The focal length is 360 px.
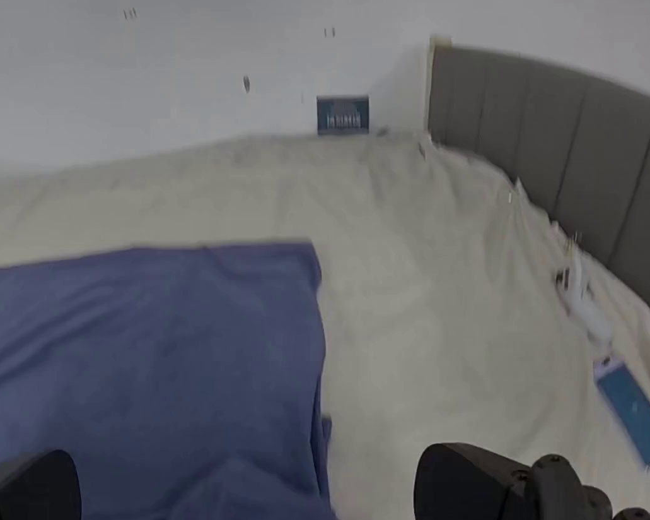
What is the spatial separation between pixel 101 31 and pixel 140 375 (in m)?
1.094

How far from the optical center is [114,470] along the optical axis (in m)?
0.240

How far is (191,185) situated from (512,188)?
684 mm

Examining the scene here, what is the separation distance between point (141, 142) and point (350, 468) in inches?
45.60

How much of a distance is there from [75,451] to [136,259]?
0.320 metres

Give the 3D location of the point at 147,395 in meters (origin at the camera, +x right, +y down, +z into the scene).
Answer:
(-0.176, 0.139, 0.314)

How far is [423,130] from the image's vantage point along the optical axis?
119.7 cm

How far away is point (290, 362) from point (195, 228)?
0.336m

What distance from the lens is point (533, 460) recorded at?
27.4 centimetres

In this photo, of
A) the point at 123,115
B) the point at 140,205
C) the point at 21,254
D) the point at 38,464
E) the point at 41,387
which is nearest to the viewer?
the point at 38,464

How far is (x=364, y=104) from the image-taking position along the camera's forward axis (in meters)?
1.147

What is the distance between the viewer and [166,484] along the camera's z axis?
0.239 metres

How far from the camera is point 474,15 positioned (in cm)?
102.2

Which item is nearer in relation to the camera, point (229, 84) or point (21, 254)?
point (21, 254)

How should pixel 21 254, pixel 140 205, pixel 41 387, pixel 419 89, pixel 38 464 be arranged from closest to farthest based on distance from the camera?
1. pixel 38 464
2. pixel 41 387
3. pixel 21 254
4. pixel 140 205
5. pixel 419 89

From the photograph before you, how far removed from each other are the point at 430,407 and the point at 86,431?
34.1cm

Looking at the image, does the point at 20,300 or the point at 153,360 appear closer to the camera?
the point at 153,360

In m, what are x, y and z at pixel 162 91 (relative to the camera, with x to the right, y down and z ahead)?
(-0.494, -0.550, 0.985)

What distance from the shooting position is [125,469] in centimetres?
24.3

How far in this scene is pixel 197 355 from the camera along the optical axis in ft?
1.190

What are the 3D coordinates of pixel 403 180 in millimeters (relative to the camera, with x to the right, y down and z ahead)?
(167, -165, 740)

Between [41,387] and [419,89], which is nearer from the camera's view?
[41,387]

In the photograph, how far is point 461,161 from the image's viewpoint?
812 mm
